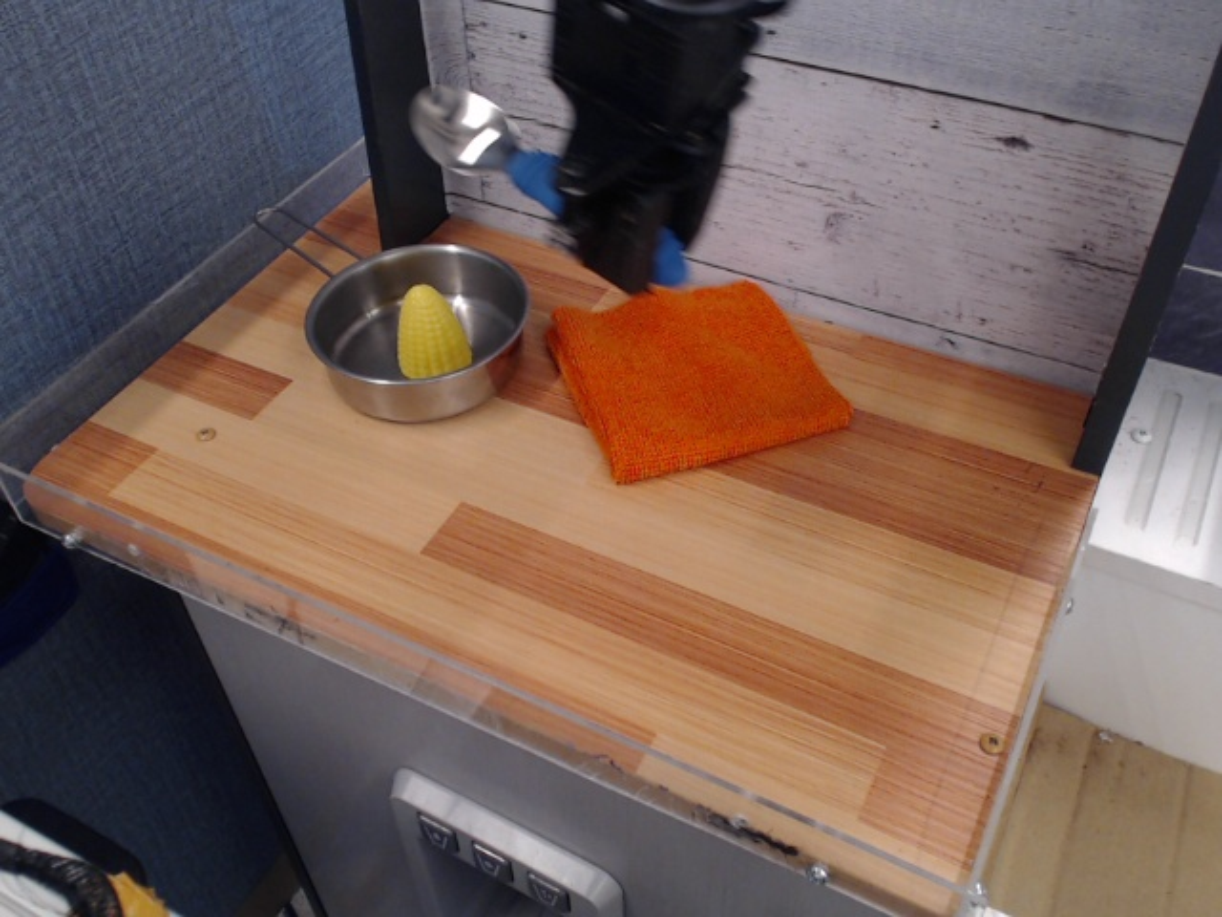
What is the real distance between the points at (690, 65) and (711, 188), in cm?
7.1
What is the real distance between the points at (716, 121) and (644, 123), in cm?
3.8
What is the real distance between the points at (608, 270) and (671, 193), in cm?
3.5
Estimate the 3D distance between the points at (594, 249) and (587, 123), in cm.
5.6
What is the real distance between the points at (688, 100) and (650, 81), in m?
0.013
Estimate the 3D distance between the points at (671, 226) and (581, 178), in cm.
8.6
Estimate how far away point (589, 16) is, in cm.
33.5
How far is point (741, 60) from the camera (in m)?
0.373
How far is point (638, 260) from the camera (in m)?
0.377
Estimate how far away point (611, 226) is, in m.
0.367
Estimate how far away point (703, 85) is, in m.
0.346
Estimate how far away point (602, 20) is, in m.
0.333
